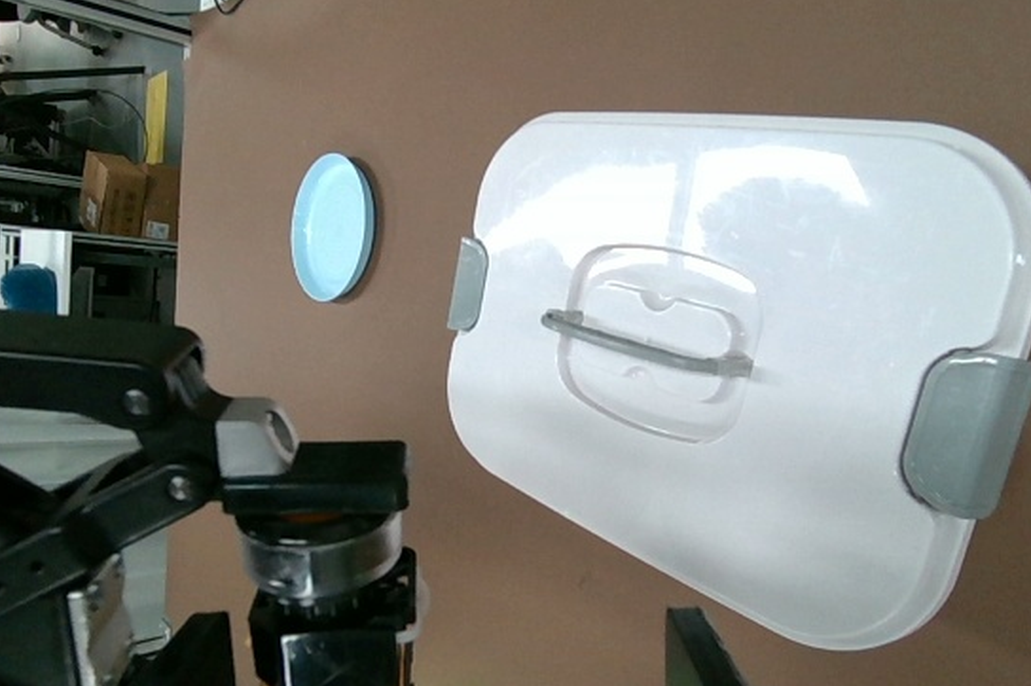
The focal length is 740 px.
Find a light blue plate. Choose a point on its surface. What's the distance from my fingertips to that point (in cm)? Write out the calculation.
Where the fingertips would meet: at (449, 622), depth ≈ 16.4 cm
Light blue plate: at (334, 201), depth ≈ 94.1 cm
Forward = object depth − fingertip depth = 94.1 − 16.4 = 77.7 cm
Right of the fingertips ≈ -19.8 cm
Down from the fingertips ≈ -25.7 cm
Total distance = √(forward² + right² + down²) = √(77.7² + (-19.8)² + (-25.7)²) = 84.2 cm
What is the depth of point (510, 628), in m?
0.698
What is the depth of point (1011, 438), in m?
0.283
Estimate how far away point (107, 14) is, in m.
1.245
